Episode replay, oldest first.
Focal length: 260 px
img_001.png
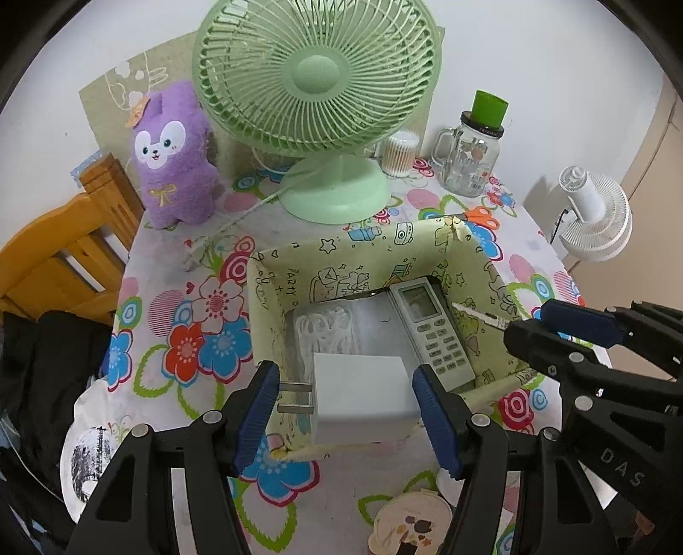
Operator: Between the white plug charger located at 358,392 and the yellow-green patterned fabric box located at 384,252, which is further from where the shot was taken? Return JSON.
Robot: {"value": "yellow-green patterned fabric box"}
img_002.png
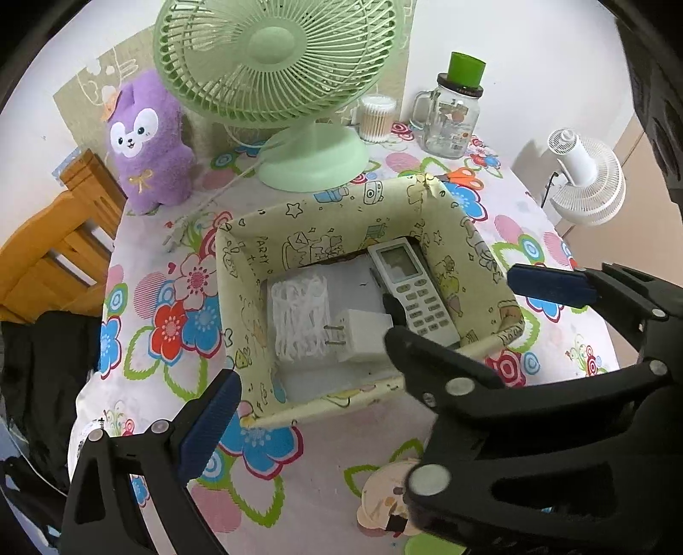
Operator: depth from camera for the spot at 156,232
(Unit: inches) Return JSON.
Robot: {"value_in": 12.1}
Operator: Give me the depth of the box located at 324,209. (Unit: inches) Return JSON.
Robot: {"value_in": 8.0}
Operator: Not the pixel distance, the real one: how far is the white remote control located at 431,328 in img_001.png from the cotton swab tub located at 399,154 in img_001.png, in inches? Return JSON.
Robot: {"value_in": 11.7}
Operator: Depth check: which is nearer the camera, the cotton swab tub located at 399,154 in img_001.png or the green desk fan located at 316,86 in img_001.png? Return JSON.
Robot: {"value": "green desk fan"}
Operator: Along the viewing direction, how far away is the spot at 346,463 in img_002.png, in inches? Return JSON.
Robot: {"value_in": 7.9}
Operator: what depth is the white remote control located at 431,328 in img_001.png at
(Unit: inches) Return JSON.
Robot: {"value_in": 9.6}
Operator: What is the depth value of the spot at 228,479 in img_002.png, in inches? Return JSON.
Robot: {"value_in": 7.4}
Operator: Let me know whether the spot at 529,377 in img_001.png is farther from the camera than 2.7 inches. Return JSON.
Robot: {"value": true}
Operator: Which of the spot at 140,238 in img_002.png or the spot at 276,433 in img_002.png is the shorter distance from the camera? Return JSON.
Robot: {"value": "spot at 276,433 in img_002.png"}
